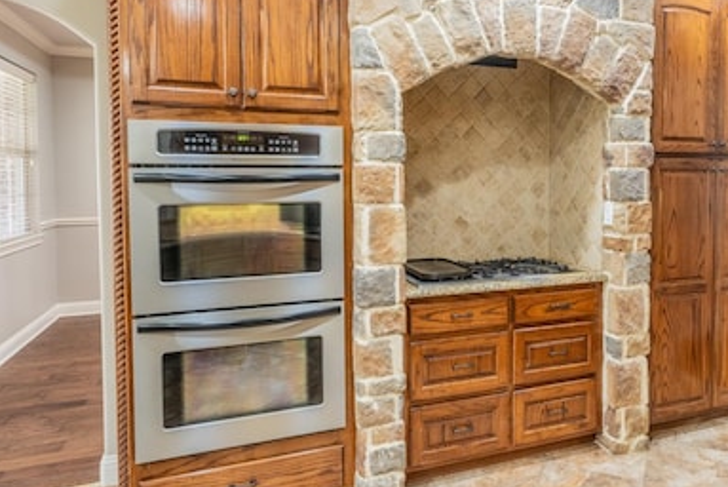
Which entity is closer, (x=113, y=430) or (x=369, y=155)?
(x=369, y=155)

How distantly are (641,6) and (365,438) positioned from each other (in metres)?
2.46

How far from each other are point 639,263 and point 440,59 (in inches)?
57.7

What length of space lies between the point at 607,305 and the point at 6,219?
16.6 feet

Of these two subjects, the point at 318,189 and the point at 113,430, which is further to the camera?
the point at 113,430

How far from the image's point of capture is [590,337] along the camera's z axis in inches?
115

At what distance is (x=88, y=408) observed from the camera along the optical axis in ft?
13.4

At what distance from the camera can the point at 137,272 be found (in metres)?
2.34

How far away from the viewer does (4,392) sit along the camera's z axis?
4.43 m

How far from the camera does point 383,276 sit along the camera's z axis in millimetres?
2505

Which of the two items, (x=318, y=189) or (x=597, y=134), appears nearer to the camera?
(x=318, y=189)

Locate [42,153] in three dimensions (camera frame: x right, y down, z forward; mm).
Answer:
(-3112, -921, 6201)

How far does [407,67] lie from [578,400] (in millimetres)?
1909

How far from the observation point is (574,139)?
3.12 meters

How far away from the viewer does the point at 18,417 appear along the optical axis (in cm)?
399

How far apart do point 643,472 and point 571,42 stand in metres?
2.14

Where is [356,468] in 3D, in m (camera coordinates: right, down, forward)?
(-0.01, 0.98, 2.63)

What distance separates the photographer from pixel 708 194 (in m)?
2.94

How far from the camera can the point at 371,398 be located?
257 centimetres

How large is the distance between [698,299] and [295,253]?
7.33ft

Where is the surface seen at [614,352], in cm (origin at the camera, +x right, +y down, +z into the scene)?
(131, 57, 287)
